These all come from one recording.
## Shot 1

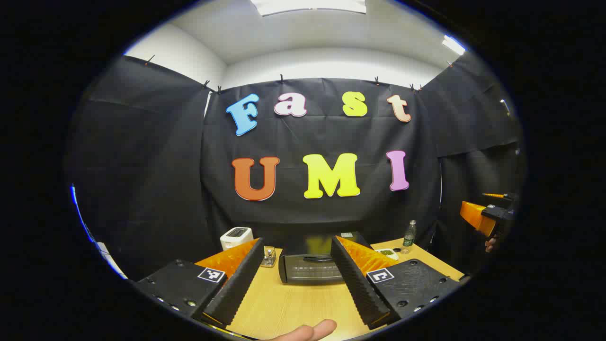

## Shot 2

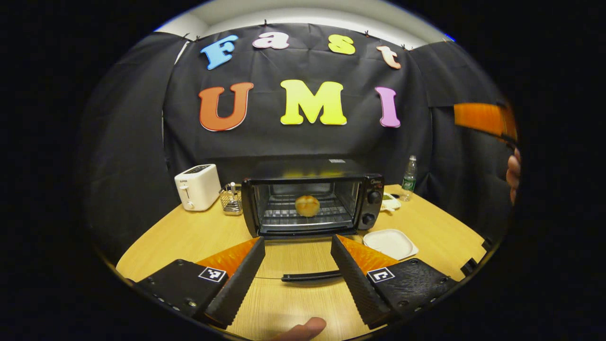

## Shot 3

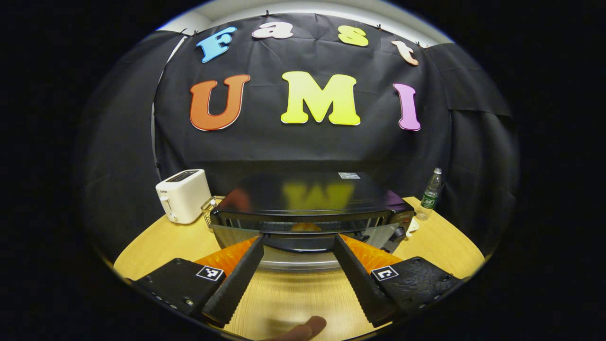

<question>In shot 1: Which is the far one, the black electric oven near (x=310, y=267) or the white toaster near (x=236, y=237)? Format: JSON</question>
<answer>{"answer": "white toaster"}</answer>
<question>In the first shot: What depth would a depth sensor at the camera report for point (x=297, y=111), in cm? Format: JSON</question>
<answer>{"answer_cm": 93.1}</answer>
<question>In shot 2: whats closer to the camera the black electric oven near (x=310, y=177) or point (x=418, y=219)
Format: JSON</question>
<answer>{"answer": "black electric oven near (x=310, y=177)"}</answer>
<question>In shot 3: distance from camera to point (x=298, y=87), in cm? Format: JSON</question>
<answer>{"answer_cm": 52.1}</answer>
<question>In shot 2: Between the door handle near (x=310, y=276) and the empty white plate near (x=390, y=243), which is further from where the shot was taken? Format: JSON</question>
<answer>{"answer": "empty white plate"}</answer>
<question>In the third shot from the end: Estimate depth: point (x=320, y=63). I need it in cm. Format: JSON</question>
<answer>{"answer_cm": 100.2}</answer>
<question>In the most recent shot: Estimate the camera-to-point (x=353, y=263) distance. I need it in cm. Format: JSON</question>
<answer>{"answer_cm": 8.5}</answer>
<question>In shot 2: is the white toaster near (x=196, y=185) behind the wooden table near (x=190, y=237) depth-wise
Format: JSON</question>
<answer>{"answer": true}</answer>
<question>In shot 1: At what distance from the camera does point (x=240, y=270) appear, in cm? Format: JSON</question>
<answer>{"answer_cm": 7.8}</answer>
